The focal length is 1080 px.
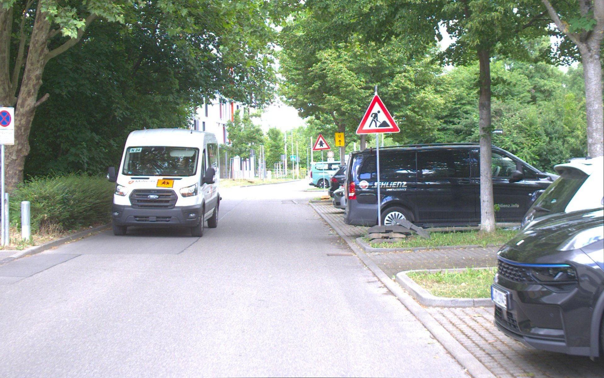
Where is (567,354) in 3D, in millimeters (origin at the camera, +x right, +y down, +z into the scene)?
(1735, 1090, 7004)

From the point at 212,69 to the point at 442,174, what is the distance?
48.2 feet

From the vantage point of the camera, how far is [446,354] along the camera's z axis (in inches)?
352

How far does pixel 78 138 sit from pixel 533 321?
26763mm

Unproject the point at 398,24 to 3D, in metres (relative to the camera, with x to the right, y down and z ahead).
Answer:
(1.95, -3.17, 21.43)

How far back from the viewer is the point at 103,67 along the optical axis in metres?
31.2

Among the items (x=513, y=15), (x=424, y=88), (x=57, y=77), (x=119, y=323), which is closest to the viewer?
(x=119, y=323)

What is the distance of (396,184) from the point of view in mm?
22368

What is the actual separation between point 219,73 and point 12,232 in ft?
50.7

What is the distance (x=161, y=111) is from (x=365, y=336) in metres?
24.5

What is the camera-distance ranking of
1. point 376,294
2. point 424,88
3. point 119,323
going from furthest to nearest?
point 424,88 → point 376,294 → point 119,323

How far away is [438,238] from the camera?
795 inches

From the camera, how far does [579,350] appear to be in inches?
275

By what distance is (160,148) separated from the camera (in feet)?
82.6

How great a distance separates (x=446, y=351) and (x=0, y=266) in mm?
9205

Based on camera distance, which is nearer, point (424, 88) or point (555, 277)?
point (555, 277)

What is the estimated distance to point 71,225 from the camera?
878 inches

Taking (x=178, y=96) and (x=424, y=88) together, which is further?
(x=424, y=88)

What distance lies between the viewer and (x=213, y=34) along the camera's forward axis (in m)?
35.2

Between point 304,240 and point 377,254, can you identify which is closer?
point 377,254

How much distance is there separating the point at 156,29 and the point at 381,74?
15.4 meters

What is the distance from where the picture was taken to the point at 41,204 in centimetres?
2140

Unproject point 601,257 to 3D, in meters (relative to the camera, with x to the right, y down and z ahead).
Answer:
(1.92, 0.45, 6.85)
